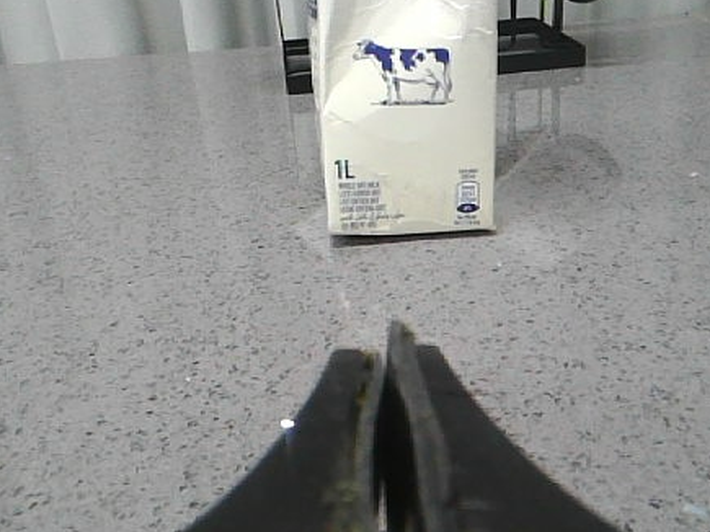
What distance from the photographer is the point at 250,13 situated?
74.5 cm

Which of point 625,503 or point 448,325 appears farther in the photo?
point 448,325

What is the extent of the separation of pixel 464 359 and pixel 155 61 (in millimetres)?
533

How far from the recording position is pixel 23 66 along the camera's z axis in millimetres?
723

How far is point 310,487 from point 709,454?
0.180 m

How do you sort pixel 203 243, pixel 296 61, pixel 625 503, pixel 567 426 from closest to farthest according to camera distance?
pixel 625 503, pixel 567 426, pixel 203 243, pixel 296 61

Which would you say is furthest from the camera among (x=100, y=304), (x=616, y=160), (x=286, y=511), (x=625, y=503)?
(x=616, y=160)

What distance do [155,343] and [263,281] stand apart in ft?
0.174

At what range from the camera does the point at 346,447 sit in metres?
0.085

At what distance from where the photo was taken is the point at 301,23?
0.718 m

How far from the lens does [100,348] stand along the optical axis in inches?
11.46

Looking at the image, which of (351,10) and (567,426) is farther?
(351,10)

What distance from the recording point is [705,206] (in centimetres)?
36.3

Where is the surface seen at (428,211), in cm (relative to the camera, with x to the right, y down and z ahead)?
(3.1, -2.3, 34.2)

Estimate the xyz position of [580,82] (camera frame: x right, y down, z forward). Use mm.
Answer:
(160, -130, 561)

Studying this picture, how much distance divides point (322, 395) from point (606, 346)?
193 mm

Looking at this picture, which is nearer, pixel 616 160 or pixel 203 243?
pixel 203 243

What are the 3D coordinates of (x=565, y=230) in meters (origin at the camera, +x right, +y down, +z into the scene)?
(0.092, -0.015, 0.350)

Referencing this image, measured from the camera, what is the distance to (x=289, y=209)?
39.1cm

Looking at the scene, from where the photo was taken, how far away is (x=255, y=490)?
0.250ft

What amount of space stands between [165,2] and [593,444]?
0.640 meters

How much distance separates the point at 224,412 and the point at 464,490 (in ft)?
0.610

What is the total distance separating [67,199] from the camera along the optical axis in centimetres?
42.4
